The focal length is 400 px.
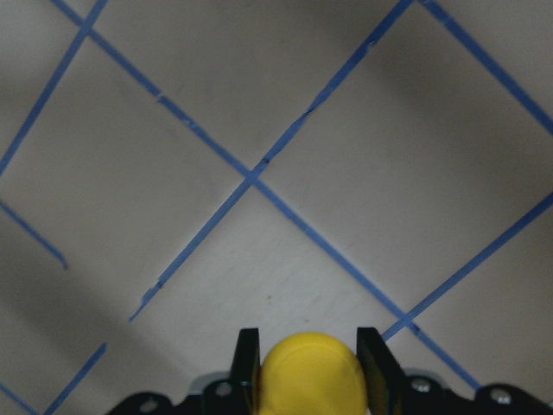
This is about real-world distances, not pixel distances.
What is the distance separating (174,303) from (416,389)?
0.43 m

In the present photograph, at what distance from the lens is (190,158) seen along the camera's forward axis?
17.51 inches

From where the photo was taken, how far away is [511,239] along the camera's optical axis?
41.6 centimetres

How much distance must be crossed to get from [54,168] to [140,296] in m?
0.18

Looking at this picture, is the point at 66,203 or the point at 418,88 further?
the point at 66,203

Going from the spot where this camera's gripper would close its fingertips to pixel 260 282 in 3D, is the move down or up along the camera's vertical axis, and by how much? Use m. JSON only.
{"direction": "down", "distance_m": 0.030}

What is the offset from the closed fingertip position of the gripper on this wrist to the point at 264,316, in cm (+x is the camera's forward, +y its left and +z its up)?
(32.5, 2.8, -7.3)

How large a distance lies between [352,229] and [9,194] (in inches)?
16.48

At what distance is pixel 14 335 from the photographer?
553 mm

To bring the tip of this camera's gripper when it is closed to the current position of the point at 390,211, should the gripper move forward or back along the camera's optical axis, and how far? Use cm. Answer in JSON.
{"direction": "forward", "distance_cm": 26.7}

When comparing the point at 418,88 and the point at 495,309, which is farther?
the point at 495,309

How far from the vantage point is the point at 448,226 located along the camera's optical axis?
42.3 cm

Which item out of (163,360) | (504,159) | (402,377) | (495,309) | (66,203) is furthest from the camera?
(163,360)

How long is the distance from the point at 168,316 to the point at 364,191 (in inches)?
11.28

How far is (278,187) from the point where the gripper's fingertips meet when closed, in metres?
0.29

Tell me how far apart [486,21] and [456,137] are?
10.7 centimetres

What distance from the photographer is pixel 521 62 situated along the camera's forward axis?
0.37 meters

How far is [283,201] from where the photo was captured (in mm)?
442

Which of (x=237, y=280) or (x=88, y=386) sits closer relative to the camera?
(x=237, y=280)

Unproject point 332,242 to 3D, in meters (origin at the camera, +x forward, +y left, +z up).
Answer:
(0.447, -0.060, -0.039)

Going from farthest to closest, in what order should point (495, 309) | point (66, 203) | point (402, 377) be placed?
point (66, 203) → point (495, 309) → point (402, 377)

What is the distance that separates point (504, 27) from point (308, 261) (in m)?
0.30

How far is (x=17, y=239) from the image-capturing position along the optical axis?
1.670 ft

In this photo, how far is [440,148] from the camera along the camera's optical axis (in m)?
0.40

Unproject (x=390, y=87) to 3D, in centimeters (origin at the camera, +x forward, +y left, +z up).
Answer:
(39.4, -10.9, 11.7)

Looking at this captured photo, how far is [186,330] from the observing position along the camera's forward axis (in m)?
0.51

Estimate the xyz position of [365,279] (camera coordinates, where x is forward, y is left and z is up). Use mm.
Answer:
(453, -98, -81)
